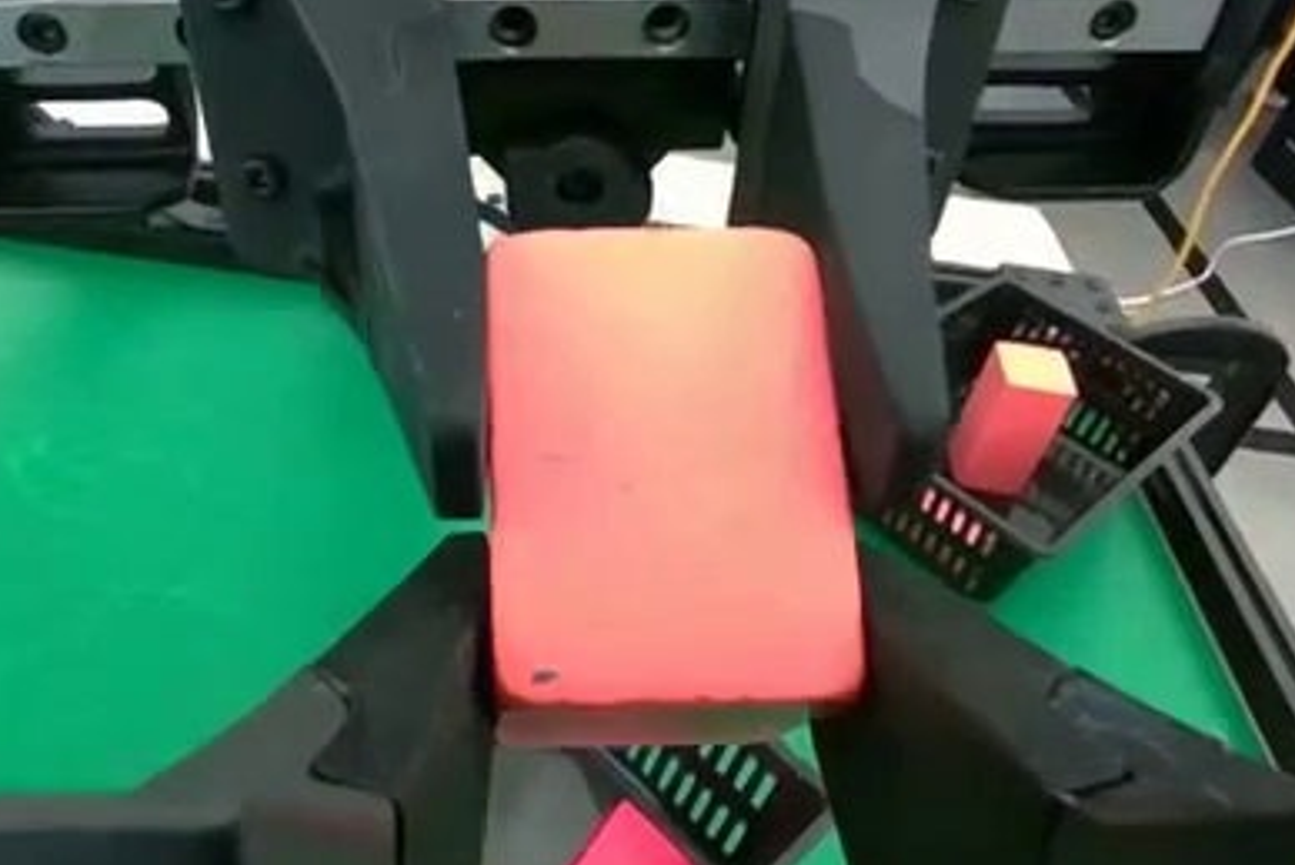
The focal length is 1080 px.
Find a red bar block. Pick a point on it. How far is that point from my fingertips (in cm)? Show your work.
Where the fingertips would meet: pixel (645, 572), depth ≈ 10.9 cm
Red bar block: pixel (1019, 402), depth ≈ 43.1 cm
Forward = object depth - fingertip depth = 43.1 - 10.9 = 32.2 cm
Right of the fingertips ≈ 18.2 cm
Down from the fingertips ≈ -1.3 cm
Distance = √(forward² + right² + down²) = √(32.2² + 18.2² + (-1.3)²) = 37.0 cm
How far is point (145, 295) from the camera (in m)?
0.512
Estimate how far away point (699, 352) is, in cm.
9.0
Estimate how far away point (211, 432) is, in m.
0.448
